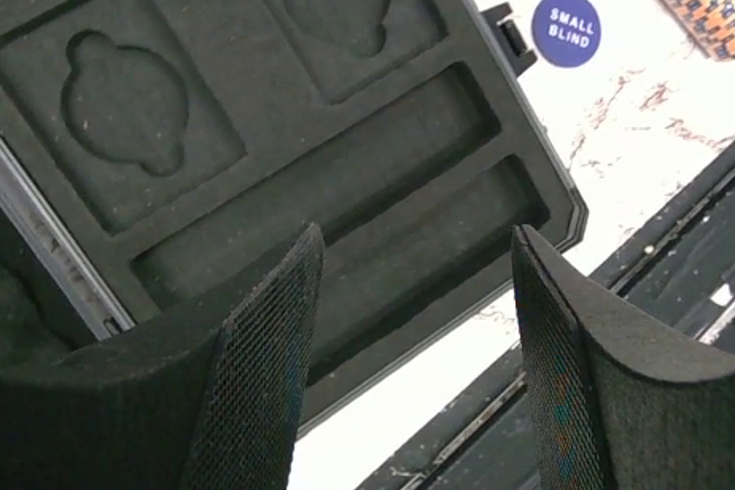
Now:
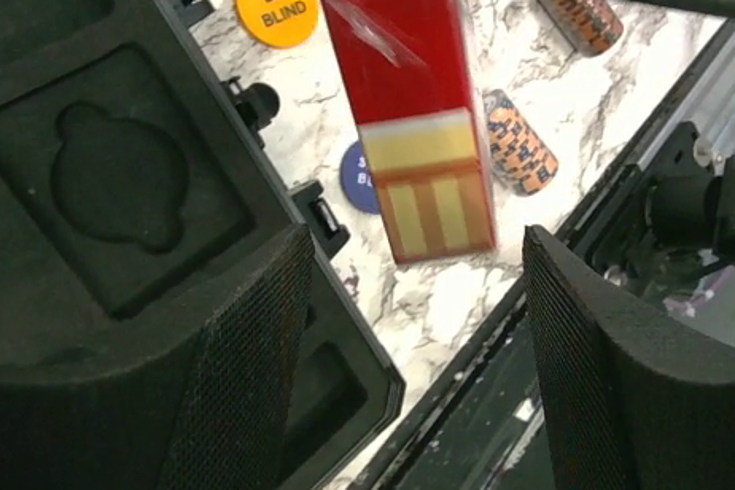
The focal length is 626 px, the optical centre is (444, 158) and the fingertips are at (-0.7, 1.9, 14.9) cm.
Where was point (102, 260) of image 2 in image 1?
[320, 54]
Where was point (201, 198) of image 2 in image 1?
[401, 10]
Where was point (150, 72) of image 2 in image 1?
out of view
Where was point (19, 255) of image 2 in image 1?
[258, 36]
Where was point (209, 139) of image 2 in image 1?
out of view
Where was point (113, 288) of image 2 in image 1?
[328, 81]
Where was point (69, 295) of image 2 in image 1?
[294, 75]
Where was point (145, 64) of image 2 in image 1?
out of view
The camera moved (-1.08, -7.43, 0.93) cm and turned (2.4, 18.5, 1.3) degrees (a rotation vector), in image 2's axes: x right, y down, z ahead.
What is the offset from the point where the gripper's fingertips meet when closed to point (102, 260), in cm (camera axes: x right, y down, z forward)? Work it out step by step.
Same point in image 1: (320, 54)
Lens distortion: small
Without the rotation = (320, 54) rotated by (-2.4, -18.5, -1.3) degrees = (86, 75)
Parallax in y = 75 - 260 = -185 px
Pixels from centre = 75 - 158 = -83 px
Depth = (focal length · move down - pixels from centre · move ahead) / parallax = (626 · (-7.43) - (-83) · 0.93) / (-185) = (-4651.18 - (-77.19)) / (-185) = -4573.99 / (-185) = 24.7 cm
Right of the camera = (x - centre x) · depth / focal length = (102 - 444) · 24.7 / 626 = -13.5 cm
Down from the camera = (y - centre y) · depth / focal length = (260 - 158) · 24.7 / 626 = 4.0 cm
Offset = (right, down, depth) - fingertips = (-13.5, 4.0, 24.7) - (-0.7, 1.9, 14.9) = (-12.8, 2.1, 9.8) cm
Between the fingers? no
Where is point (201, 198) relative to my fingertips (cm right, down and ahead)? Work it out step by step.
Same point in image 1: (401, 10)
Lens distortion: small
Without the rotation = (401, 10) rotated by (-2.4, -18.5, -1.3) degrees = (184, 31)
Parallax in y = 31 - 198 = -167 px
Pixels from centre = 31 - 158 = -127 px
Depth = (focal length · move down - pixels from centre · move ahead) / parallax = (626 · (-7.43) - (-127) · 0.93) / (-167) = (-4651.18 - (-118.11)) / (-167) = -4533.07 / (-167) = 27.1 cm
Right of the camera = (x - centre x) · depth / focal length = (201 - 444) · 27.1 / 626 = -10.5 cm
Down from the camera = (y - centre y) · depth / focal length = (198 - 158) · 27.1 / 626 = 1.7 cm
Offset = (right, down, depth) - fingertips = (-10.5, 1.7, 27.1) - (-0.7, 1.9, 14.9) = (-9.8, -0.2, 12.2) cm
Between the fingers? no
